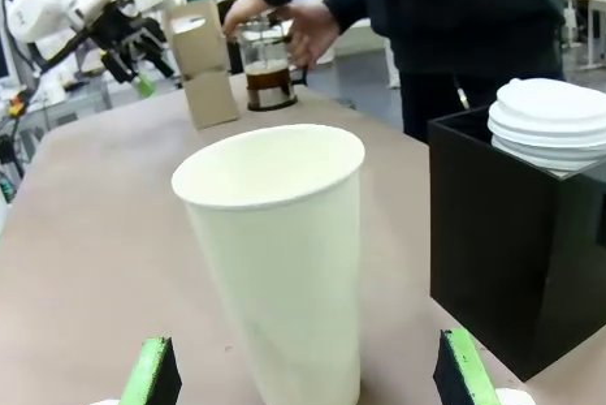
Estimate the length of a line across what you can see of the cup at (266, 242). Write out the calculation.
True size: about 16.1 cm
Endpoints: (263, 402), (269, 128)
Size in the image = sqrt((269 - 263)^2 + (402 - 128)^2) = 274 px
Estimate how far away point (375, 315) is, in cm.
35.1
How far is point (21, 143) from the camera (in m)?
2.248
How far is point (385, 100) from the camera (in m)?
3.667
